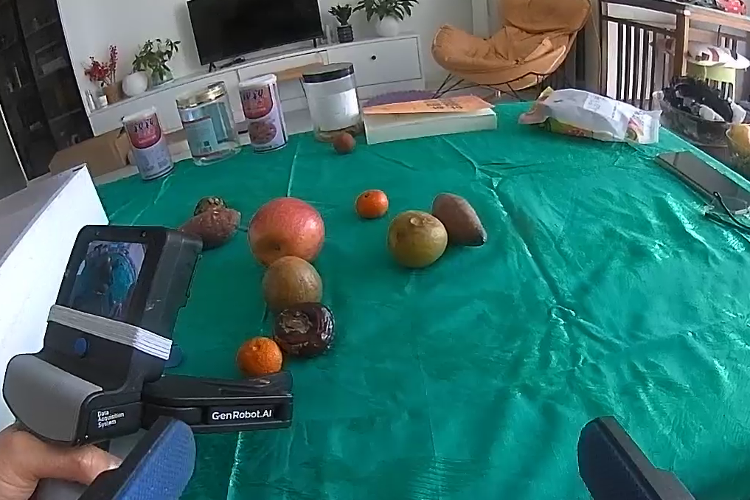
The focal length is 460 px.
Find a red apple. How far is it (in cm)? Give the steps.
Position in the image: (285, 229)
Edges: (248, 234), (323, 226)
Size in pixels = √((323 - 248)² + (234 - 226)²) = 75 px
Physical size ≈ 7.0 cm
Depth = focal length · physical size / size in pixels = 460 · 7.0 / 75 = 42.9 cm
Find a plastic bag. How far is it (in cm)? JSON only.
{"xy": [575, 113], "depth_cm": 61.6}
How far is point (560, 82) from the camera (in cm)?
236.7
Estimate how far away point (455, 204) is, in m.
0.430
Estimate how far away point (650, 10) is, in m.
1.744
